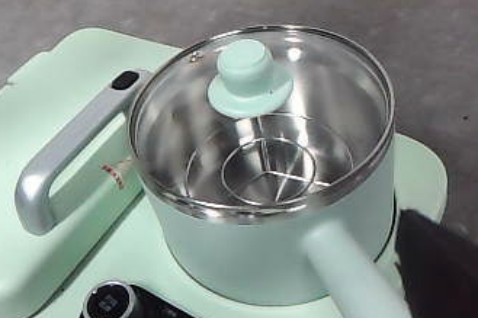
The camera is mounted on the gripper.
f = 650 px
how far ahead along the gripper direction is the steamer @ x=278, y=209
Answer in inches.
7 inches
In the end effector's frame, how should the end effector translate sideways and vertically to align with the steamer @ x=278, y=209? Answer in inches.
right: 2 inches, down: 4 inches
